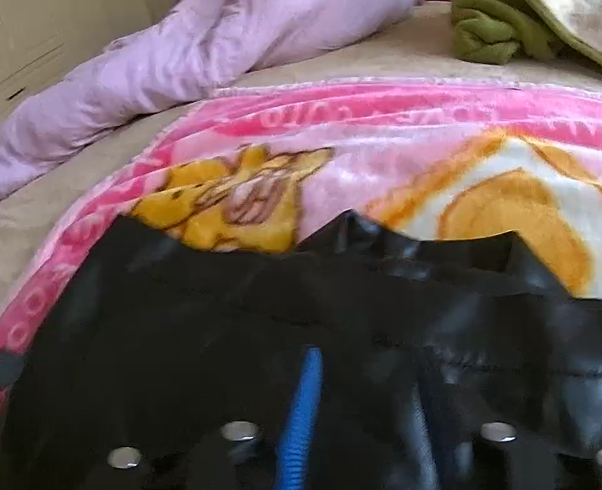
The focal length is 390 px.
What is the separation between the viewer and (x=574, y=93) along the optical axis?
0.415m

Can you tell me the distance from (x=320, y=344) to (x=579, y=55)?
0.749 m

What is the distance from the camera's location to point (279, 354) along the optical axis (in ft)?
0.568

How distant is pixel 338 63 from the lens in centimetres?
69.3

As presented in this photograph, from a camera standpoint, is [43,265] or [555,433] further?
[43,265]

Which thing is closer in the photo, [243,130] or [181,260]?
[181,260]

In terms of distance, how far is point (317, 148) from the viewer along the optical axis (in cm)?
40.3

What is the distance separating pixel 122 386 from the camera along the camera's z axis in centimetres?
18.4

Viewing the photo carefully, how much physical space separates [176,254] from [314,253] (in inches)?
3.60

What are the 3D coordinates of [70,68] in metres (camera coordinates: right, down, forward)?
(-1.421, -1.038, 1.830)

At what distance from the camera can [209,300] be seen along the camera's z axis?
8.30 inches

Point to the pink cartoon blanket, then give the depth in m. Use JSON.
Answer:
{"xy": [497, 152], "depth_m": 0.332}

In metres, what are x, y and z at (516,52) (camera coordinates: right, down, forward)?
(0.392, -0.378, 0.588)

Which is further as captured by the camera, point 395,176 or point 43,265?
point 43,265

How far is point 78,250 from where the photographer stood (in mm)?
381

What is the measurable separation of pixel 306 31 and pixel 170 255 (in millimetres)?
654

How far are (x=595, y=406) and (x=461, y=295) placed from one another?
0.085 m

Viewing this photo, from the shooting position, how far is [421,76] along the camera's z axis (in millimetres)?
565
